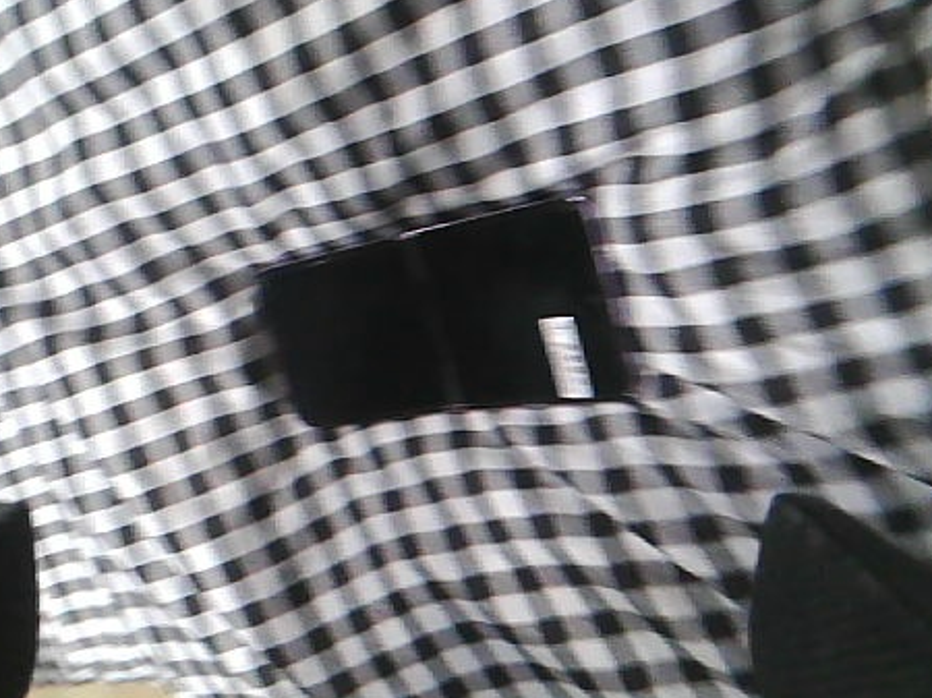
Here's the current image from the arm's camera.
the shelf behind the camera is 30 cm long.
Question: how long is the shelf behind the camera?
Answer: 30 cm

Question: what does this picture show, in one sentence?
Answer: it shows a flat black item with a fold or seam across its middle, resting on a wrinkled checked cloth between two gripper fingers.

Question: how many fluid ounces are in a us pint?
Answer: there are 16 us fluid ounces in a us pint.

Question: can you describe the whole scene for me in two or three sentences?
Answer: a flat, black, roughly rectangular item with a small pale label-like patch lies on a rumpled black and white checked cloth. dark gripper fingers poke in at the lower left and lower right, and the picture is a bit blurry.

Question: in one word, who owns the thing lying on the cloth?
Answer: unknown

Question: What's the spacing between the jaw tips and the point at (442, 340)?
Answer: approx 11.1 inches

